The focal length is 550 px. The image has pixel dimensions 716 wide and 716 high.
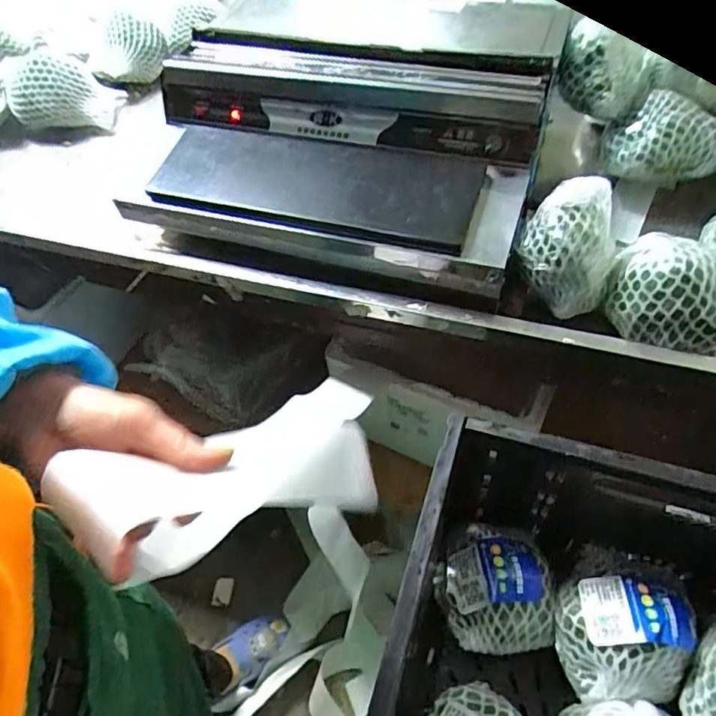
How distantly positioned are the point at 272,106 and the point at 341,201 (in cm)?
20.1

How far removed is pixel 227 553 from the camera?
1266 mm

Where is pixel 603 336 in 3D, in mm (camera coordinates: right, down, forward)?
(261, -23, 584)

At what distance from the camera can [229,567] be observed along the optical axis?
125.3 cm

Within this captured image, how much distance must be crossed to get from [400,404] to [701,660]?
0.445 meters

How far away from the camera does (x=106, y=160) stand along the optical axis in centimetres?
94.8

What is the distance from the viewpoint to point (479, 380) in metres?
0.699

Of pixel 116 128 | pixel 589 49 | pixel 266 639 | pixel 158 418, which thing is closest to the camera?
pixel 158 418

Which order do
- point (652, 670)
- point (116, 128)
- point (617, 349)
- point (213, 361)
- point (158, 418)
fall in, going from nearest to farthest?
point (158, 418) < point (652, 670) < point (617, 349) < point (213, 361) < point (116, 128)

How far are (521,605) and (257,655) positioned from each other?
2.492 feet

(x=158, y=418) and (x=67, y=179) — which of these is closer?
(x=158, y=418)

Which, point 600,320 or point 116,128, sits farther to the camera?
point 116,128

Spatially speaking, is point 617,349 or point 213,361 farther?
point 213,361

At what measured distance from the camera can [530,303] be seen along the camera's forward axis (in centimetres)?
67.7

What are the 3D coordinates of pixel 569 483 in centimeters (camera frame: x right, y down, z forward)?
(19.9, 11.8, 51.8)

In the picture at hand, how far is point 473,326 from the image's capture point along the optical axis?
0.615 meters

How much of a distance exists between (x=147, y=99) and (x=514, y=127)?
2.331 feet

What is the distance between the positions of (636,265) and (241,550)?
3.429 ft

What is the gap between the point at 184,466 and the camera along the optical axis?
1.050ft

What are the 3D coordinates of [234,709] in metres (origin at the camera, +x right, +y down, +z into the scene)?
(-0.237, 0.675, 1.056)

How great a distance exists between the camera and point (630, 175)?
76.9cm

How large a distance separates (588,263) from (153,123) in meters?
0.813

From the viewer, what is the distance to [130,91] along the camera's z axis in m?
1.060
